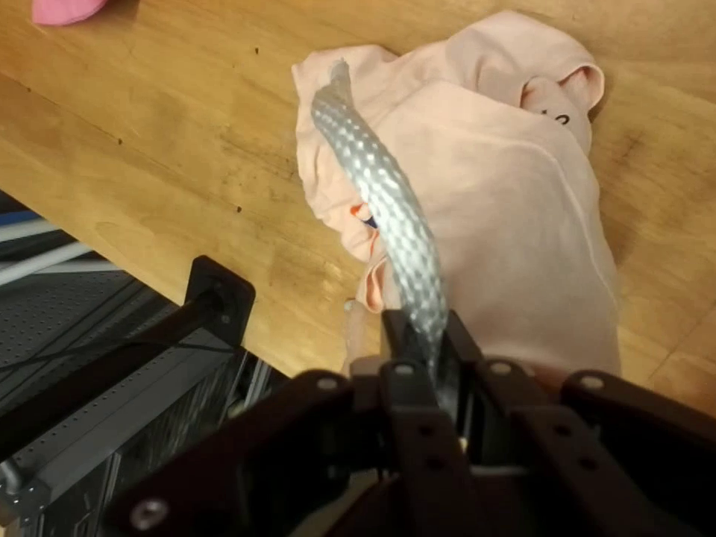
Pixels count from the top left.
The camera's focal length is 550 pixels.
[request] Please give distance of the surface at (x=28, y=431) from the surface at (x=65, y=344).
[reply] 0.832 meters
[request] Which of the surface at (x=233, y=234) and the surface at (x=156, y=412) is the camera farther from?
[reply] the surface at (x=156, y=412)
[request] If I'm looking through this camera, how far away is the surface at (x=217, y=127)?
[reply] 0.492 meters
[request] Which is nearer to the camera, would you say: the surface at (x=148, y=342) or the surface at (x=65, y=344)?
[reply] the surface at (x=148, y=342)
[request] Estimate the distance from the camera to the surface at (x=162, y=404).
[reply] 1.210 meters
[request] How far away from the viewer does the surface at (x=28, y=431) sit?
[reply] 0.378 meters
